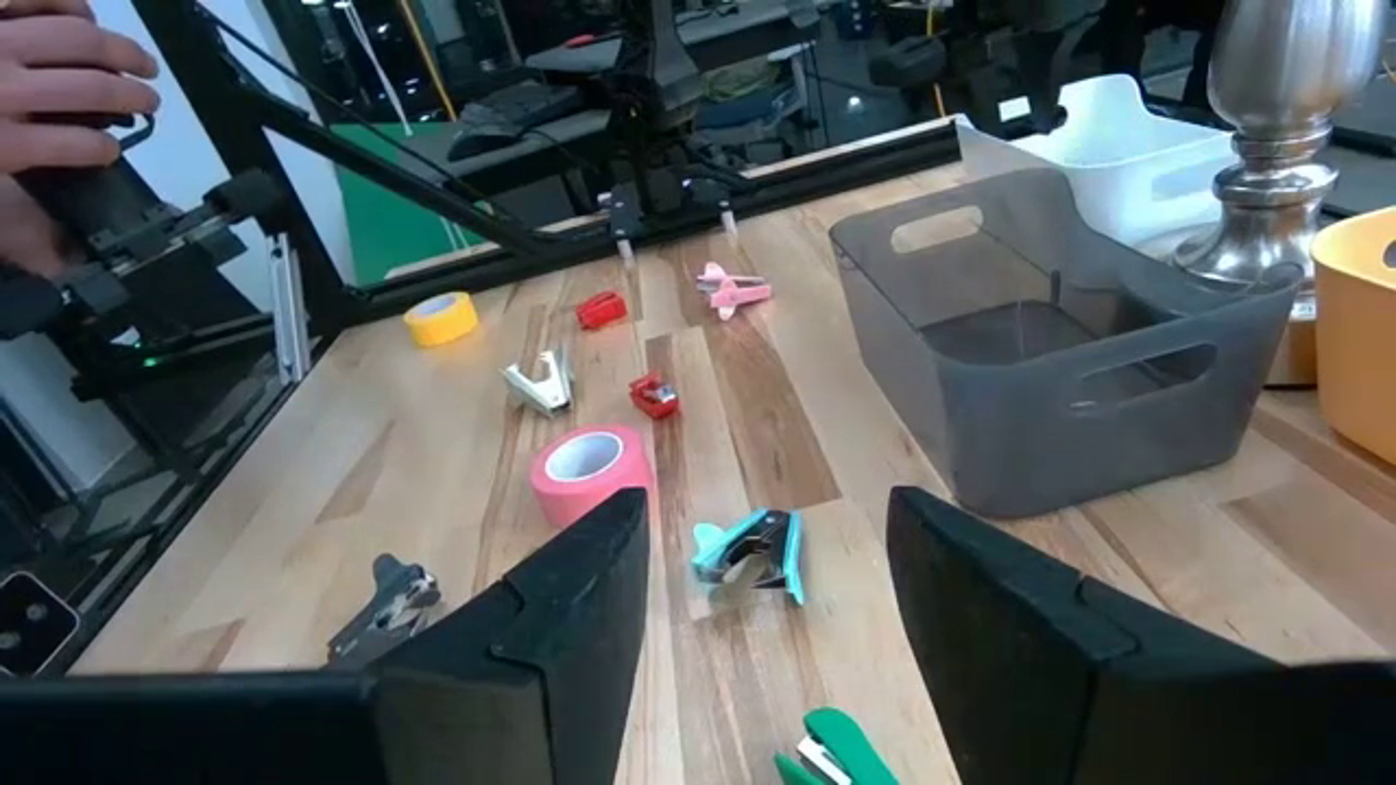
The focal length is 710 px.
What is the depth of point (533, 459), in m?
0.430
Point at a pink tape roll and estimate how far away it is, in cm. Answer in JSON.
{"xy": [594, 465], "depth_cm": 38.4}
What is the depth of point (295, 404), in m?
0.595
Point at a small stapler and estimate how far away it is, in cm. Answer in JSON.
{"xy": [768, 535], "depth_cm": 30.6}
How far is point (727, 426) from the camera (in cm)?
41.0
